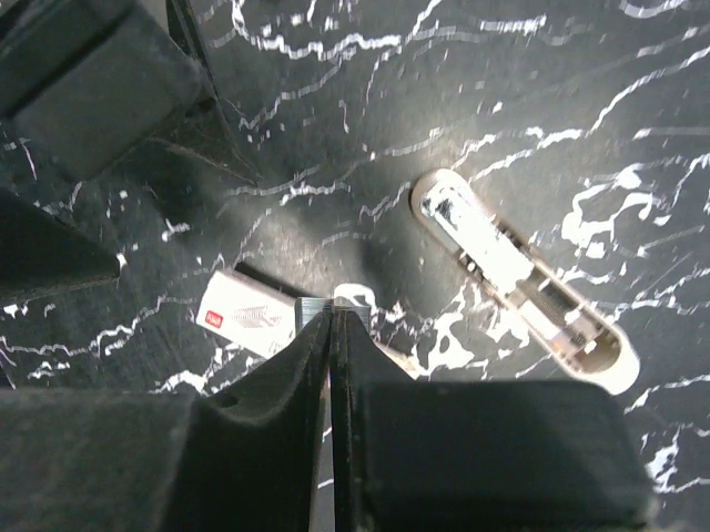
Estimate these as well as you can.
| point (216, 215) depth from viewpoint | 0.216 meters |
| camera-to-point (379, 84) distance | 0.197 meters |
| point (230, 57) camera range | 0.202 meters |
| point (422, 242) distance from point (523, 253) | 0.046 meters |
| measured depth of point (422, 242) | 0.207 meters |
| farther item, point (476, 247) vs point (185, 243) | point (185, 243) |
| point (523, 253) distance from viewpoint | 0.183 meters |
